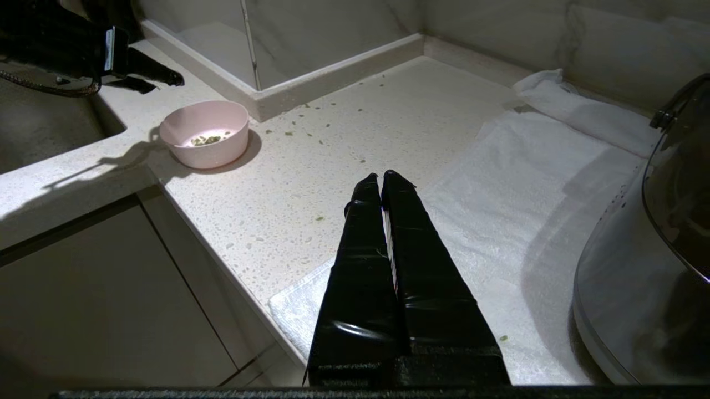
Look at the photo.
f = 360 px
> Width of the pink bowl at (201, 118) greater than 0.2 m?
No
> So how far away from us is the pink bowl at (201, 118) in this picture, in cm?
54.4 cm
